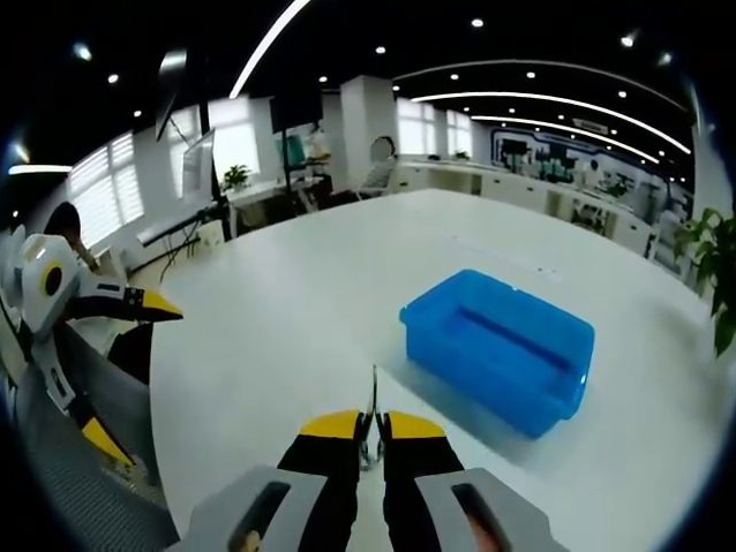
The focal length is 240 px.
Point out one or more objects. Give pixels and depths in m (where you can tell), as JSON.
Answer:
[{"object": "container", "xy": [501, 342], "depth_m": 0.228}, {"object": "tweezers", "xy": [374, 405]}]

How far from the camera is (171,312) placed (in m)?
0.18

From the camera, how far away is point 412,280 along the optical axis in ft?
1.17

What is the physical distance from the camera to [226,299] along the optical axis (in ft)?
1.14

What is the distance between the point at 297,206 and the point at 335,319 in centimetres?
219.5

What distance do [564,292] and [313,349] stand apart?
1.256 ft

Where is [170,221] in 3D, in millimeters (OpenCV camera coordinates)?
(-601, -179, 552)

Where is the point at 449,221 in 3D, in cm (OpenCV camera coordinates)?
(21.2, -14.5, 60.7)

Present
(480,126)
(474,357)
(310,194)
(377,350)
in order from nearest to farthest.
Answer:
(474,357)
(377,350)
(310,194)
(480,126)

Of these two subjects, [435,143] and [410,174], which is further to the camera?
[435,143]

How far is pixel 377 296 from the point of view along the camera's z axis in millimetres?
325

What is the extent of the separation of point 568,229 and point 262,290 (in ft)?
2.83

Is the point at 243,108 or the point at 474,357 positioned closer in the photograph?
the point at 474,357

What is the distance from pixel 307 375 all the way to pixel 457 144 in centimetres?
605.1

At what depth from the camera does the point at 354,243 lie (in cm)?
50.1

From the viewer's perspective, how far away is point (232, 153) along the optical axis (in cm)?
338.4

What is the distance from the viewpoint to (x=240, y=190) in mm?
2433

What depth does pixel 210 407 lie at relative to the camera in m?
0.17
